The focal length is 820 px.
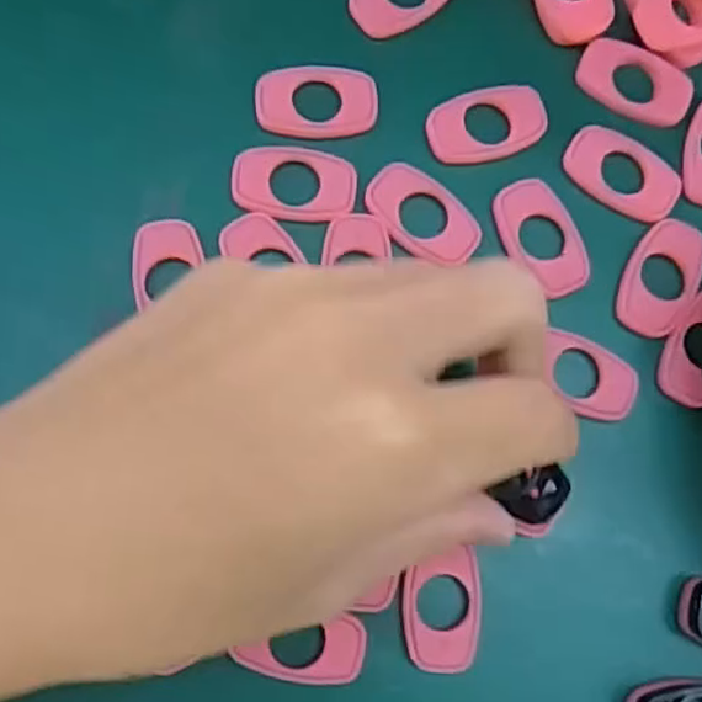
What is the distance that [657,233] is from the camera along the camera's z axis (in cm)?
22.2

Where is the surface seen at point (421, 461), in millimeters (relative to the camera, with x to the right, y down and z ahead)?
(11, 18, 133)

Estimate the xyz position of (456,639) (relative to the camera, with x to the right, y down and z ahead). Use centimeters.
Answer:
(2.5, 7.0, 19.9)

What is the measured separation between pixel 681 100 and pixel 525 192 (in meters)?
0.054

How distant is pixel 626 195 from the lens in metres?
0.225

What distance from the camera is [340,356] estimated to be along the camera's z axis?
13.6 cm

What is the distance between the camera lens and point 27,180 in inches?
26.54

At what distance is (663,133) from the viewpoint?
23.0cm

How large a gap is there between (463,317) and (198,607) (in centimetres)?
6.8

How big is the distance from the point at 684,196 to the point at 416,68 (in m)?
0.082

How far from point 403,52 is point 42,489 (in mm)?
154

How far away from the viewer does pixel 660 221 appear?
223mm

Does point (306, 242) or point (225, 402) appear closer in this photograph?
point (225, 402)

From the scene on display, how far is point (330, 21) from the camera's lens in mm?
227

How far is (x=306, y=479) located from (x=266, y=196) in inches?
4.11

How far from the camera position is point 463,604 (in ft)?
0.657

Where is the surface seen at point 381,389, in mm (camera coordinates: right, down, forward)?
(5, 6, 130)

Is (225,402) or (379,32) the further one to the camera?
(379,32)

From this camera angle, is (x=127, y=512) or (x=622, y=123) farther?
(x=622, y=123)

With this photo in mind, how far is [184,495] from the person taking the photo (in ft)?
0.440

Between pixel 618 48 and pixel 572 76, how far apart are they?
0.59 inches
